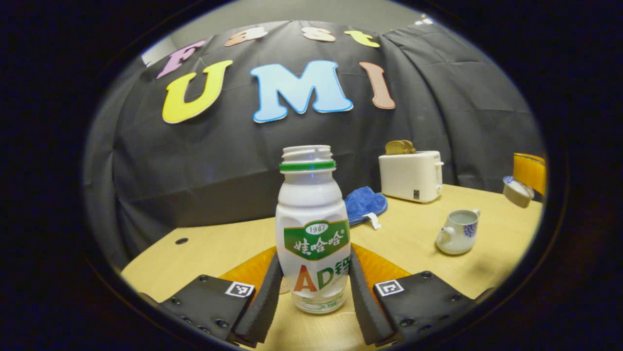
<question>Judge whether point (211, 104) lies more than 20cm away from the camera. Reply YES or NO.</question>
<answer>YES</answer>
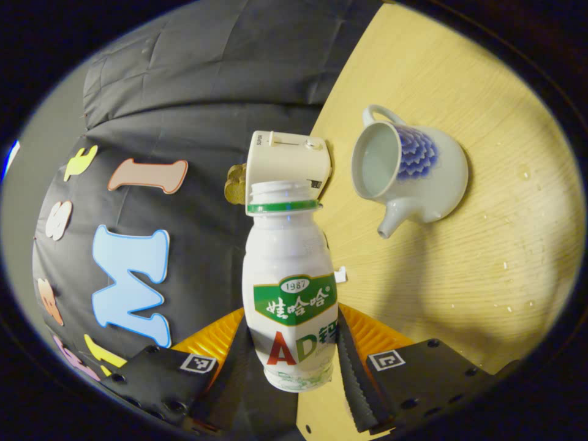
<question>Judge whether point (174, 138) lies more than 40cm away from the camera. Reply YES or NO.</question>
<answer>YES</answer>
